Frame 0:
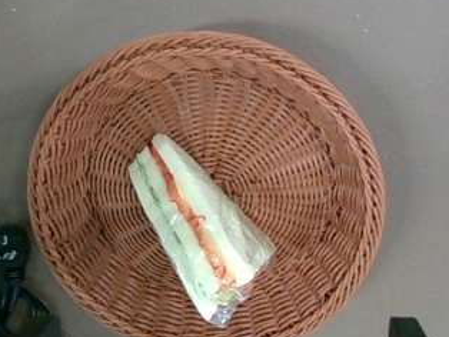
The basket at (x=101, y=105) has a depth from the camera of 46.1 cm.
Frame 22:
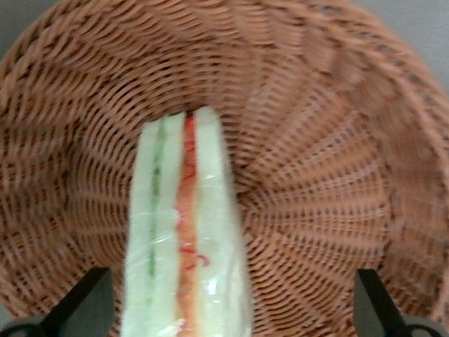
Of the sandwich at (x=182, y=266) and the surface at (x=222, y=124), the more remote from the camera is the surface at (x=222, y=124).
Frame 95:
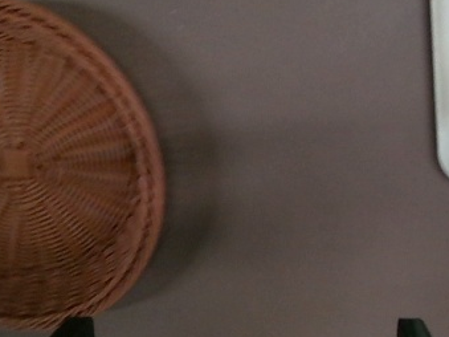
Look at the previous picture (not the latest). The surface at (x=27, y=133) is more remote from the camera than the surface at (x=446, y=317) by 3.7 cm.
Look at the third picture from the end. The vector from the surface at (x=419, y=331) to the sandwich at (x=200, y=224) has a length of 29.6 cm.
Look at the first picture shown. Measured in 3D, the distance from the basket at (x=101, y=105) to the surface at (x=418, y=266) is 32.4 cm.
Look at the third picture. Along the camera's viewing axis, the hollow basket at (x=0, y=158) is 49.4 cm out.
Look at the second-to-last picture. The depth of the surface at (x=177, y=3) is 20.8 cm.
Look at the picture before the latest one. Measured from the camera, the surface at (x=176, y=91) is 25.3 cm away.
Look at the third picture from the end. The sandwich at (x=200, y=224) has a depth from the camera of 42.2 cm.
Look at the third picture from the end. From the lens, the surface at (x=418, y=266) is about 51.8 cm away.
